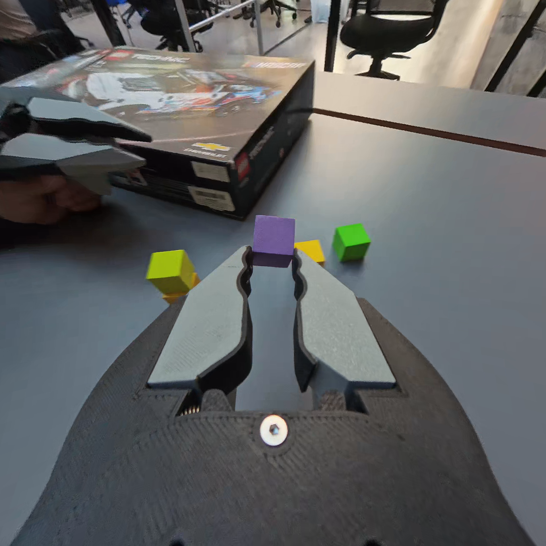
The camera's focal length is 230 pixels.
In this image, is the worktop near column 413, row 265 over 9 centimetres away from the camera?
Yes.
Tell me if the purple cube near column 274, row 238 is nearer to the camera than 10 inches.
Yes.
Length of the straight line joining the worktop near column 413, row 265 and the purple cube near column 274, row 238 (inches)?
I'd say 6.3 inches.
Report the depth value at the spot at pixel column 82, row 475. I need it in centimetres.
Roughly 4.6 centimetres.
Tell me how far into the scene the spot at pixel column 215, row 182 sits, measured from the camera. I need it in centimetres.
Depth: 23.5 centimetres.
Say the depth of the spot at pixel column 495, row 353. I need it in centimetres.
Depth: 17.7 centimetres.
